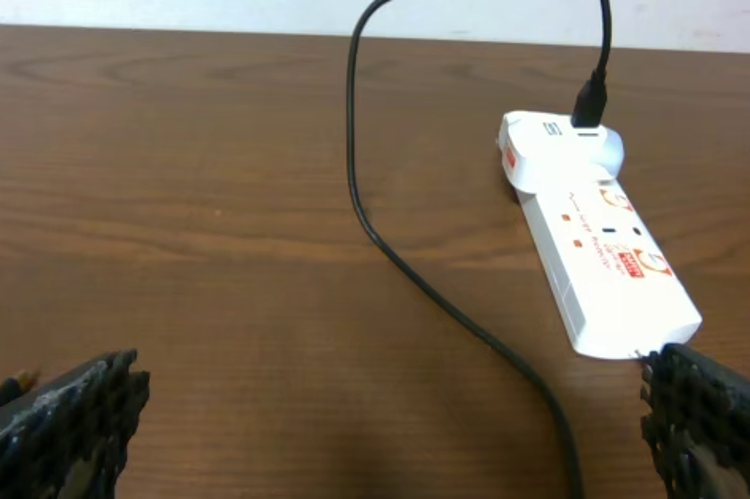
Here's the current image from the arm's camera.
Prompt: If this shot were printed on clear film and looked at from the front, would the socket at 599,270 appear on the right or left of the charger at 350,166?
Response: right

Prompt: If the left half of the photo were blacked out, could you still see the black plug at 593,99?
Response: yes

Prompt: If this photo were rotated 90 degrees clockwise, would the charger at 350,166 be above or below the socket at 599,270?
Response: above

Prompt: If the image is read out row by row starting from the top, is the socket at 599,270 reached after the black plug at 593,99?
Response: yes

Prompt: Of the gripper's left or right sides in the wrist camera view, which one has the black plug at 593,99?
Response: right

